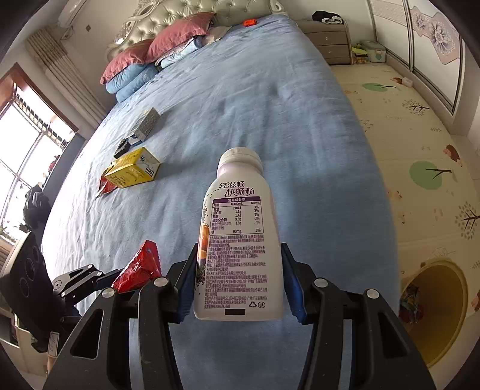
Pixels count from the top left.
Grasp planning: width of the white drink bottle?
about 4.7 cm
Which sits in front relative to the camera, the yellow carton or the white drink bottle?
the white drink bottle
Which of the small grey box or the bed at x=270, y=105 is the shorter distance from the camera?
the bed
